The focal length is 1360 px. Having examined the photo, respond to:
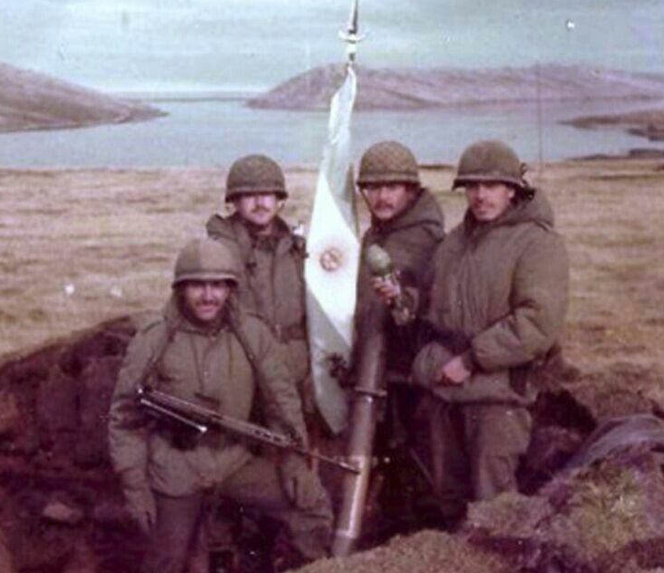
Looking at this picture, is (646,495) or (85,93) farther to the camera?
(85,93)

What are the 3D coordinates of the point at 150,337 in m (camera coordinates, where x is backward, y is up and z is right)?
(-6.75, -0.25, -0.90)

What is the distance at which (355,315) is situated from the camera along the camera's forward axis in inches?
298

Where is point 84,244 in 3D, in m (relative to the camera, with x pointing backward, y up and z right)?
(-11.09, 0.34, -2.02)

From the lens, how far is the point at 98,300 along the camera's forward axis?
34.7 ft

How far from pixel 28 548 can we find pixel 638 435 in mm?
4335

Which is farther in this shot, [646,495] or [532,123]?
[532,123]

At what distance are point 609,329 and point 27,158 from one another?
14.9 ft

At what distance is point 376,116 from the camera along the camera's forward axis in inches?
392

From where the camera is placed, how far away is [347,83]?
785 cm

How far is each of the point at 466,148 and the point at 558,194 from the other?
5315 millimetres

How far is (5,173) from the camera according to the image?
36.0ft

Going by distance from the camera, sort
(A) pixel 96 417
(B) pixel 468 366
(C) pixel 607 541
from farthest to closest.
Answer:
(A) pixel 96 417, (B) pixel 468 366, (C) pixel 607 541

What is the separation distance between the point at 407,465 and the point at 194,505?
154cm

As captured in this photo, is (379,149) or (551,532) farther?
(379,149)

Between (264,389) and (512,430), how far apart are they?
1.28 meters

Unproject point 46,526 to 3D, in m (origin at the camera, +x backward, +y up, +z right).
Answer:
(-8.74, -1.54, -1.84)

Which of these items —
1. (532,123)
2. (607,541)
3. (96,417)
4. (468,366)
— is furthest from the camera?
(532,123)

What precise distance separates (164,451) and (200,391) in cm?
35

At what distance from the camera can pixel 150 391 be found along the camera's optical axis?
6.62 m

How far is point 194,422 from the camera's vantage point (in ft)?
21.8

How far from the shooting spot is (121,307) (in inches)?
413

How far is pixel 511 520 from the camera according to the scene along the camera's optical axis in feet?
16.0
